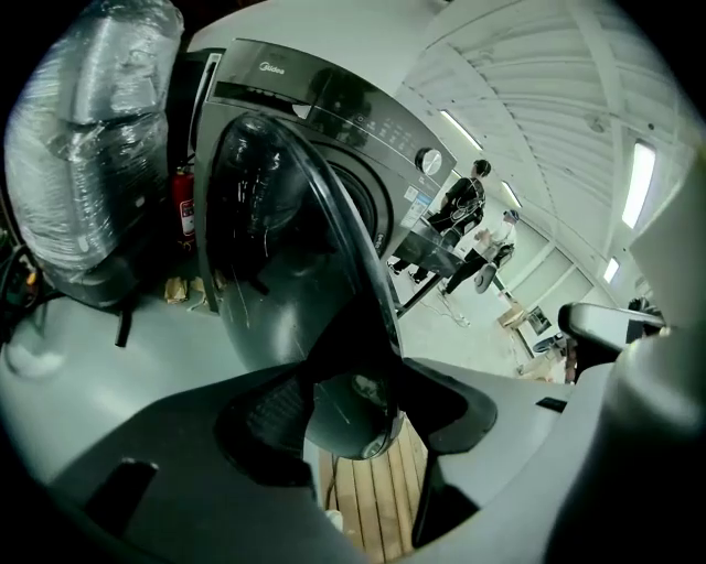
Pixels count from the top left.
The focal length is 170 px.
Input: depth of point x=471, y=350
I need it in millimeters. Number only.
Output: 1789
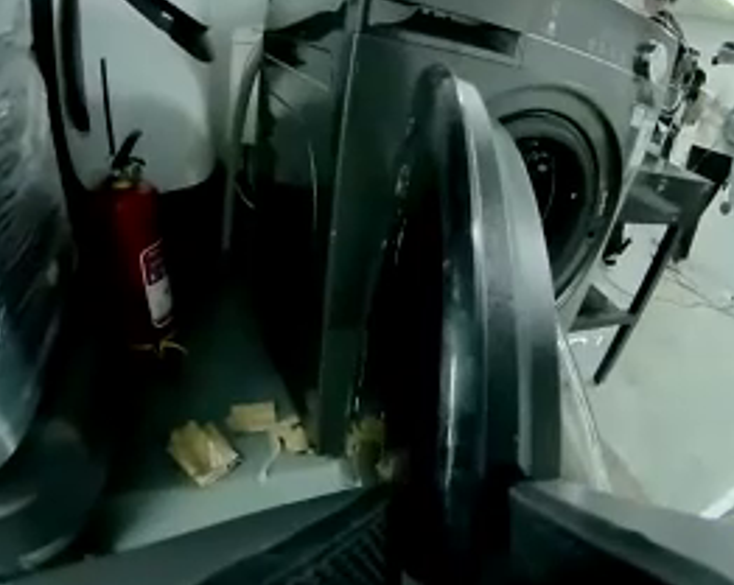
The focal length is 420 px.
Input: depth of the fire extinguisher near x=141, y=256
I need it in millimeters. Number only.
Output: 782
